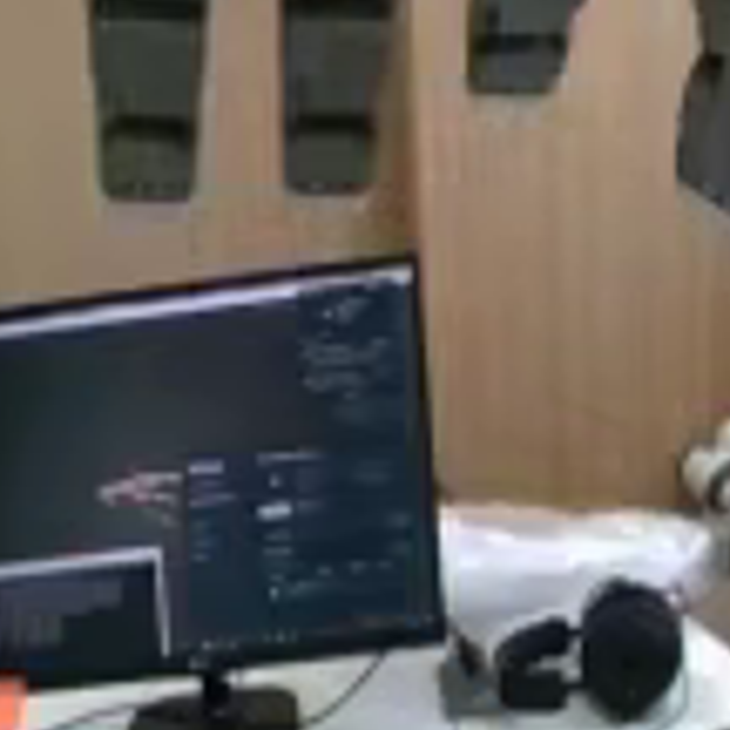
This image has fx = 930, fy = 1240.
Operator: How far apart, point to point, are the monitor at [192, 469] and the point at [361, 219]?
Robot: 1.86 m
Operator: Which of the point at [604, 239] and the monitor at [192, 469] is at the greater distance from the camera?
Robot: the point at [604, 239]
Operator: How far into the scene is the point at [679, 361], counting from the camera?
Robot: 2.90 m
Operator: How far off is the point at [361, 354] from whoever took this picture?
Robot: 1.02 m
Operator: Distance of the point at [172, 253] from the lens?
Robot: 2.71 m
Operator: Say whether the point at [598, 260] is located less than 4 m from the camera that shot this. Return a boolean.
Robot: true
